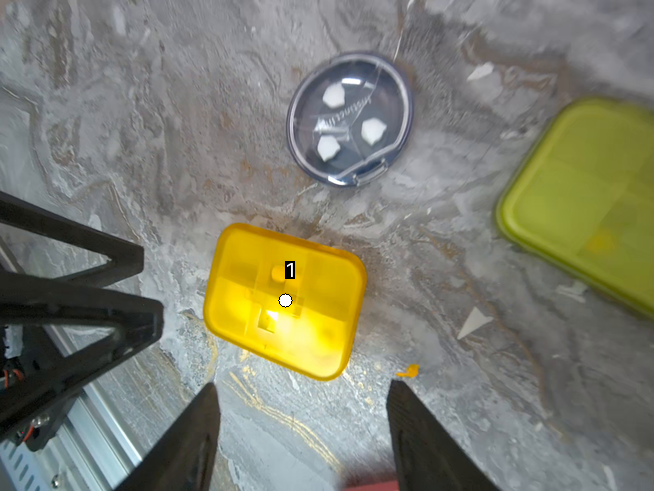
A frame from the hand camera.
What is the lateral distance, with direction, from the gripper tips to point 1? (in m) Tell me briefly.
I'd say 0.014 meters left.
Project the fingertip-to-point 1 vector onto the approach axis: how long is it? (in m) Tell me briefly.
0.066 meters in the pointing direction.
